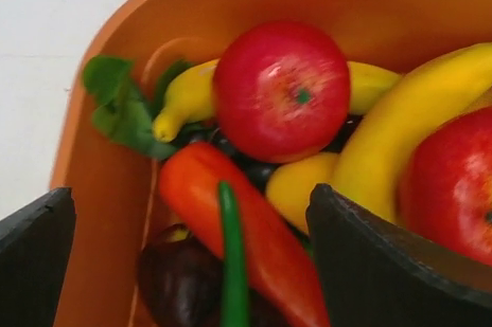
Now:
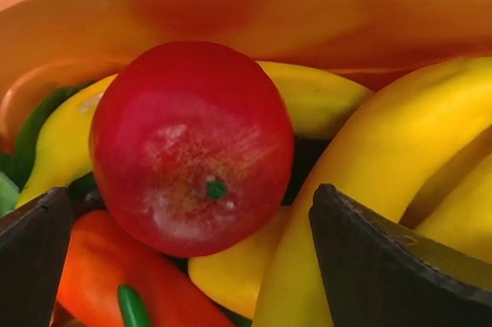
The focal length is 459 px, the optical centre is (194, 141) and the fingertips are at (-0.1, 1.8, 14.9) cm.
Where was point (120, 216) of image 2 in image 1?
[231, 122]
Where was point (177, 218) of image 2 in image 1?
[272, 118]
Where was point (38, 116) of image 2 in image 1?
[168, 77]
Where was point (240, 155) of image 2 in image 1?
[318, 77]
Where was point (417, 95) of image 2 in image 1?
[436, 68]
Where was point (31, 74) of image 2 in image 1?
[171, 43]
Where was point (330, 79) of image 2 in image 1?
[374, 68]
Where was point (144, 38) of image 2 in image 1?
[249, 24]
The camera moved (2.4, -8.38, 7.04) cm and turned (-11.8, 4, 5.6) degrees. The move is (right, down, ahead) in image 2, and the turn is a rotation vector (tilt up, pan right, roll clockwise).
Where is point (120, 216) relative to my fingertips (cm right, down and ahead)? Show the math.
Match in image 1: (231, 122)
Lens distortion: small
Corrected for the turn = (231, 122) rotated by (11.8, -4, -5.6) degrees = (193, 23)
Disparity in y = 23 − 216 = -193 px
Pixels from centre = 23 − 141 = -118 px
Depth = (focal length × move down − pixels from centre × move ahead) / disparity = (459 × (-8.38) − (-118) × 7.04) / (-193) = (-3846.42 − (-830.72)) / (-193) = -3015.7 / (-193) = 15.6 cm
Right of the camera = (x − centre x) × depth / focal length = (120 − 194) × 15.6 / 459 = -2.5 cm
Down from the camera = (y − centre y) × depth / focal length = (216 − 141) × 15.6 / 459 = 2.5 cm
From the fingertips = (right, down, depth) − fingertips = (-2.5, 2.5, 15.6) − (-0.1, 1.8, 14.9) = (-2.4, 0.7, 0.7) cm
Would closing now pinch that exact spot? maybe
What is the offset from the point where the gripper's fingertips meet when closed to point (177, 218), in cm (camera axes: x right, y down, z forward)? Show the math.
Match in image 1: (272, 118)
Lens distortion: small
Corrected for the turn = (272, 118) rotated by (11.8, -4, -5.6) degrees = (234, 15)
Disparity in y = 15 − 218 = -203 px
Pixels from centre = 15 − 141 = -126 px
Depth = (focal length × move down − pixels from centre × move ahead) / disparity = (459 × (-8.38) − (-126) × 7.04) / (-203) = (-3846.42 − (-887.04)) / (-203) = -2959.38 / (-203) = 14.6 cm
Right of the camera = (x − centre x) × depth / focal length = (177 − 194) × 14.6 / 459 = -0.5 cm
Down from the camera = (y − centre y) × depth / focal length = (218 − 141) × 14.6 / 459 = 2.4 cm
From the fingertips = (right, down, depth) − fingertips = (-0.5, 2.4, 14.6) − (-0.1, 1.8, 14.9) = (-0.4, 0.6, -0.3) cm
Would closing now pinch that exact spot? yes
